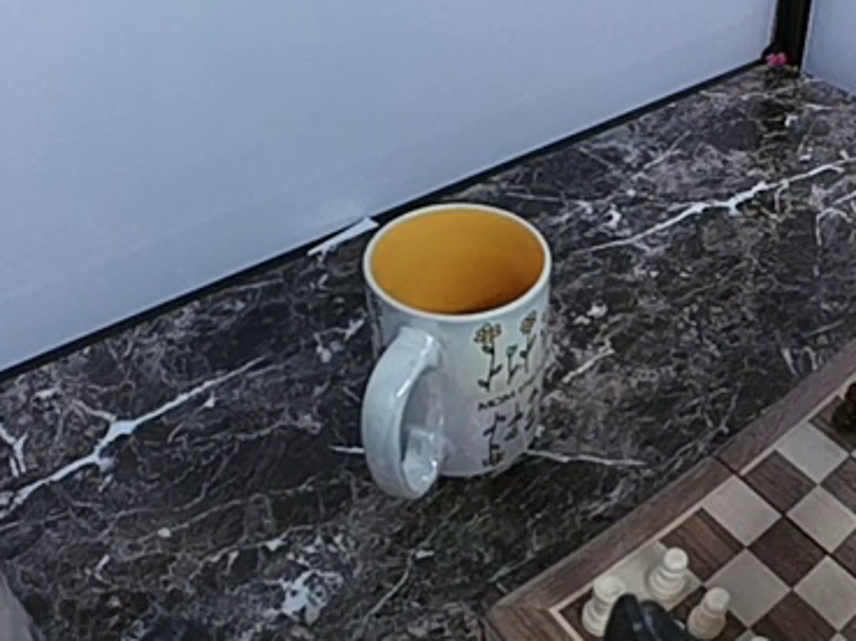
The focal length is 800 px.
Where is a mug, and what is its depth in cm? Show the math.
Position in the image: (455, 270)
Edge pixels: (454, 475), (458, 206)
Apparent size = sqrt((458 - 454)^2 + (475 - 206)^2) = 269 px
Actual size ≈ 13.8 cm
Distance from the camera = focal length * actual size / apparent size = 800 * 13.8 / 269 = 41.0 cm
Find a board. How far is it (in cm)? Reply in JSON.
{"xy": [801, 519], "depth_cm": 33.1}
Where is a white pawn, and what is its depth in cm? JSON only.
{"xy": [708, 616], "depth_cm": 28.4}
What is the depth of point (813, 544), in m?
0.318
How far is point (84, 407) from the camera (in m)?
0.465
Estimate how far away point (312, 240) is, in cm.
61.3
